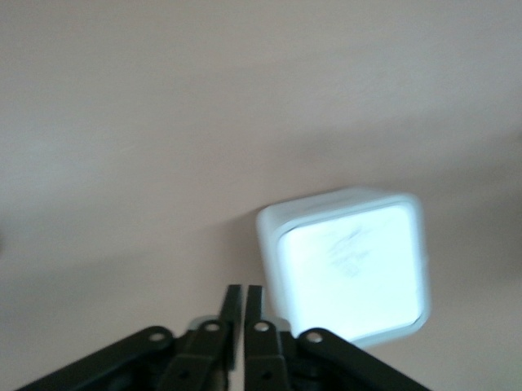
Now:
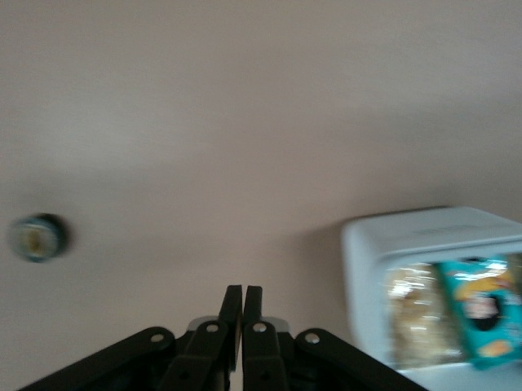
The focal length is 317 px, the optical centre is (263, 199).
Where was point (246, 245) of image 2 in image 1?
[173, 240]
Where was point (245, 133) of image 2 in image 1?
[163, 137]
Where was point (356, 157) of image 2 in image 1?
[262, 153]
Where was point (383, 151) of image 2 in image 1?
[285, 146]
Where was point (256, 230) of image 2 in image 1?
[181, 224]
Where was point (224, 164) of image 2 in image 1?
[146, 166]
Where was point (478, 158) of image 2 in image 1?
[361, 147]
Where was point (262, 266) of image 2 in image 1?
[189, 258]
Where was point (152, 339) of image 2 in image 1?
on the gripper
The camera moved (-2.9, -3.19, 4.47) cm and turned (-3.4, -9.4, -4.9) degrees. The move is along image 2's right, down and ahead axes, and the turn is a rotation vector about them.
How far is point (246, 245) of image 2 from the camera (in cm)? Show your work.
Same point in image 1: (173, 240)
Lens distortion: small
Corrected for the turn = (173, 240) rotated by (3.4, 9.4, 4.9) degrees = (225, 215)
Disparity in y = 215 − 245 = -30 px
Pixels from centre = 215 − 199 = 16 px
Depth = (focal length × move down − pixels from centre × move ahead) / disparity = (317 × (-3.19) − 16 × 4.47) / (-30) = (-1011.23 − 71.52) / (-30) = -1082.75 / (-30) = 36.1 cm
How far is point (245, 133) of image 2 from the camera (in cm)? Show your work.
Same point in image 1: (163, 137)
Lens distortion: small
Corrected for the turn = (163, 137) rotated by (3.4, 9.4, 4.9) degrees = (223, 114)
Disparity in x = 223 − 245 = -22 px
Pixels from centre = 223 − 263 = -40 px
Depth = (focal length × move right − pixels from centre × move ahead) / disparity = (317 × (-2.9) − (-40) × 4.47) / (-22) = (-919.3 − (-178.8)) / (-22) = -740.5 / (-22) = 33.7 cm
